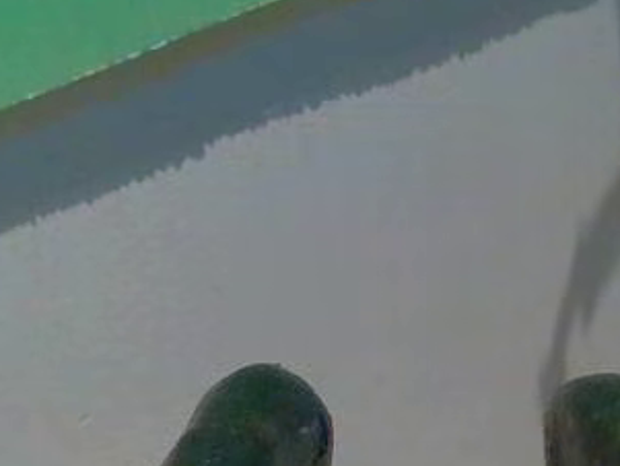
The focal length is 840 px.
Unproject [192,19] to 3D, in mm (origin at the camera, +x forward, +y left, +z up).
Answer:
(229, 30, 55)

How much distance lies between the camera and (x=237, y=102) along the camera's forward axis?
258 millimetres

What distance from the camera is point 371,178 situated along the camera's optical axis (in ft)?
1.006

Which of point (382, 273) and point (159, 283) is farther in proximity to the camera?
point (382, 273)

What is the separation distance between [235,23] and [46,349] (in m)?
0.120

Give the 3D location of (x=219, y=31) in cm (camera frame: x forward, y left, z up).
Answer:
(24.2, 2.5, 5.5)

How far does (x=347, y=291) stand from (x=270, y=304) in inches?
1.38

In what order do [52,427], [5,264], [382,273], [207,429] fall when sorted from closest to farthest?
[207,429]
[5,264]
[52,427]
[382,273]

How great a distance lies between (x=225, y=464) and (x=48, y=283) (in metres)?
0.199

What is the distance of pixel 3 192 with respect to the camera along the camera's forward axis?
9.29 inches

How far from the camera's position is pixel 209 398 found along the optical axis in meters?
0.092

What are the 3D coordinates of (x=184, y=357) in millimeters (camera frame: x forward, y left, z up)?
(308, 46, -46)

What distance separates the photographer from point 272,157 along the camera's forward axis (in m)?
0.278

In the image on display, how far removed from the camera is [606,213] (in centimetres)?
39.9

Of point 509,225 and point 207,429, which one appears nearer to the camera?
point 207,429

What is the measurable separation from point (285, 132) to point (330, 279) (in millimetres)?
73

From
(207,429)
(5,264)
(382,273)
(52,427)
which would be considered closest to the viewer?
(207,429)

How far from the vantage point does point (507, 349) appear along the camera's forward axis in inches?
16.59

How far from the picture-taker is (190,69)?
9.60 inches

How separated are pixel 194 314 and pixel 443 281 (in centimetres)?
11.9

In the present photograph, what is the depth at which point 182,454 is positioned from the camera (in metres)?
0.078

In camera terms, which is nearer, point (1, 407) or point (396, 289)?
point (1, 407)

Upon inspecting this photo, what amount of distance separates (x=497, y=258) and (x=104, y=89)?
0.672ft
